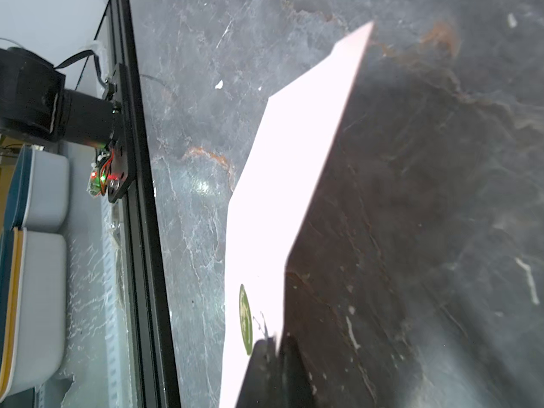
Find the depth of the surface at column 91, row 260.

16.8 inches

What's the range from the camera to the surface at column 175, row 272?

10.4 inches

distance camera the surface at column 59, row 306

19.1 inches

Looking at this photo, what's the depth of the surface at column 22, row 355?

16.8 inches

